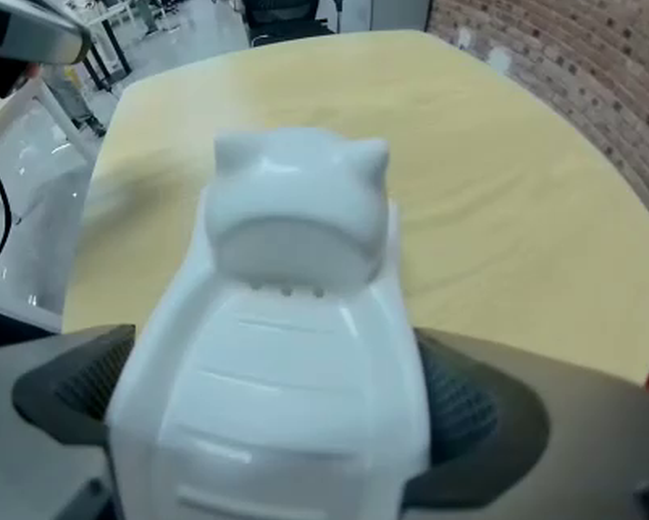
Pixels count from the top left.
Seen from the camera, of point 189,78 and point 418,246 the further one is point 189,78.
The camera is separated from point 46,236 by 90.9cm.
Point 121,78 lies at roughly 163.8cm from the camera.
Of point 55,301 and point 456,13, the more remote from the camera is point 456,13.
